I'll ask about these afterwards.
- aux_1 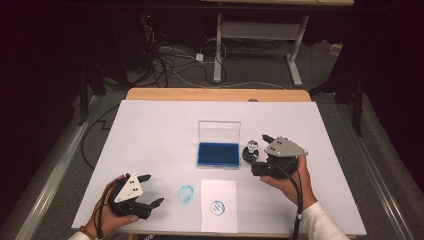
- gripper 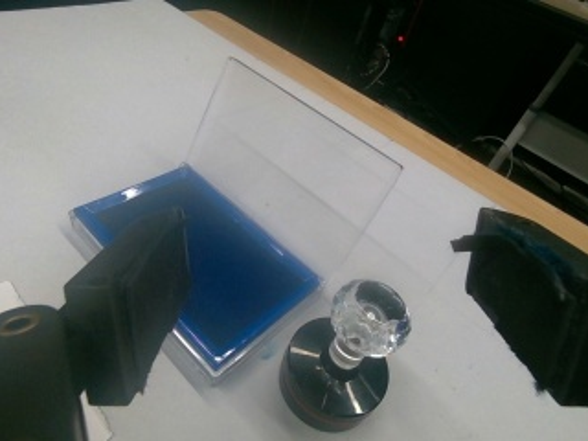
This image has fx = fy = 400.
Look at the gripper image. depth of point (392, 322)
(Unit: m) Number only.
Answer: 0.163
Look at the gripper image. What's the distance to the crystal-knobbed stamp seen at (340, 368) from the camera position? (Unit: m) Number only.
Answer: 0.186
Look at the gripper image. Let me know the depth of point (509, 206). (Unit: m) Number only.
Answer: 0.407
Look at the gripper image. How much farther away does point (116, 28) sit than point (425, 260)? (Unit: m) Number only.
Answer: 0.160
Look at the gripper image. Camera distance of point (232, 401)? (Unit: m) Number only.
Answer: 0.196
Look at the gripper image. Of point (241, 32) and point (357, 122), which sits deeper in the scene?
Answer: point (241, 32)
